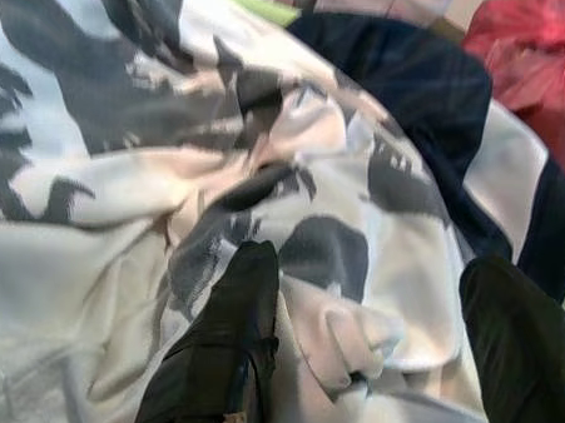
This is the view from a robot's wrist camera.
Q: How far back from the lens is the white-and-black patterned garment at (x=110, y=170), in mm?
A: The depth is 149 mm.
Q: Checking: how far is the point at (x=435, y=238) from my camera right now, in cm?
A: I'd estimate 14 cm.
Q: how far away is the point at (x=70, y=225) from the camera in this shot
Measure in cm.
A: It's about 13 cm away.
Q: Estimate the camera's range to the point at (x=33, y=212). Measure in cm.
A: Around 13 cm.
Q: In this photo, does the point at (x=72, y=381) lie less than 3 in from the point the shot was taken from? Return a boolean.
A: False
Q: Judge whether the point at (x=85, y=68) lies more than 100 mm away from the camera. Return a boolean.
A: True
